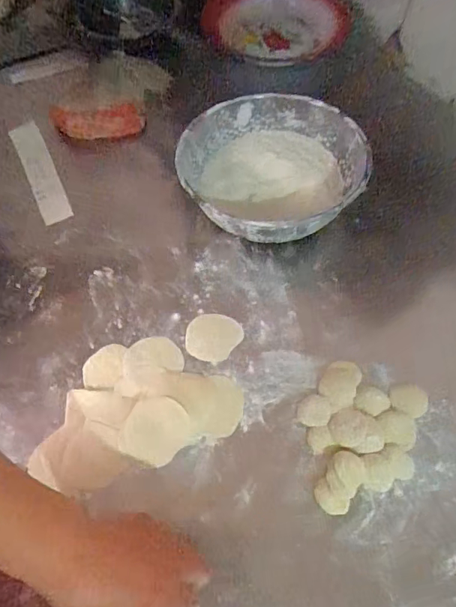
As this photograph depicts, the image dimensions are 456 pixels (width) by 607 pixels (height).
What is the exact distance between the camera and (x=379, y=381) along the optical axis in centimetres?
48.2

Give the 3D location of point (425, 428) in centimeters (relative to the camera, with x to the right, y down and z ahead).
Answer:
(19.6, 12.4, 45.7)

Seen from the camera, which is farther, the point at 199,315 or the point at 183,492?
the point at 199,315

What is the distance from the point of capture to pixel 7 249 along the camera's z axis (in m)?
0.581

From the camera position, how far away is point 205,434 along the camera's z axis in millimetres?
467

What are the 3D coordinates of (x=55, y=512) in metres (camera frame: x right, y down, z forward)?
(-0.122, 0.149, 0.328)

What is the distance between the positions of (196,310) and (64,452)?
20.3cm

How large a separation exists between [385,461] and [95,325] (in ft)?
1.115

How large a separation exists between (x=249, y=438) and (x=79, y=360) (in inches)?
8.01

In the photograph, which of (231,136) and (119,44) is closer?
(231,136)

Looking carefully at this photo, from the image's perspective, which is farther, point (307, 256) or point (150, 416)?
point (307, 256)

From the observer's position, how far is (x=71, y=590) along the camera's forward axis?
0.321 meters

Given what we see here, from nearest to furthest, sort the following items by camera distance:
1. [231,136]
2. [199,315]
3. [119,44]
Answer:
[199,315] < [231,136] < [119,44]

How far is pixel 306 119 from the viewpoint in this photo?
617mm

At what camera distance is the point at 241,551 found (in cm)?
42.6

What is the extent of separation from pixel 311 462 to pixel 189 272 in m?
0.260

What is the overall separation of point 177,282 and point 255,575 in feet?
1.041

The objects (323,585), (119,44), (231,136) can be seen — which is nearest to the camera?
(323,585)

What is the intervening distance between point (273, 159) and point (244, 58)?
242 millimetres

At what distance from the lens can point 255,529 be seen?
43.2 cm

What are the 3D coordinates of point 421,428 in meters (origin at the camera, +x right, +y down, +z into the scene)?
(0.192, 0.124, 0.457)

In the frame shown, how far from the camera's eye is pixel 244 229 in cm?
50.8

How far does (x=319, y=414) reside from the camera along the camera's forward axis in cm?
46.7
